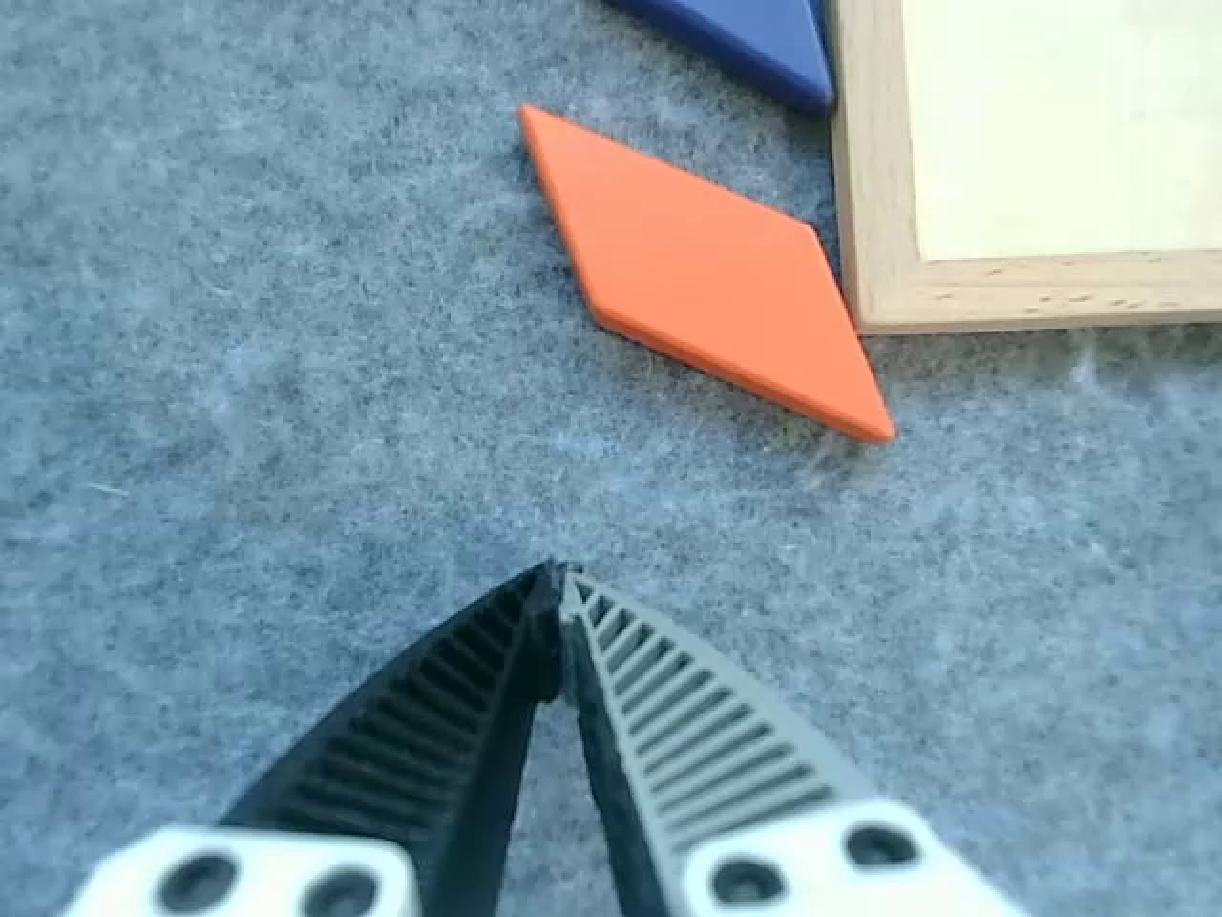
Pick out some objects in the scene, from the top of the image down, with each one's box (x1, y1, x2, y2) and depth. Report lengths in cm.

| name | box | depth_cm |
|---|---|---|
| wooden tray | [829, 0, 1222, 332] | 13.5 |
| orange parallelogram tile | [519, 105, 895, 443] | 12.6 |

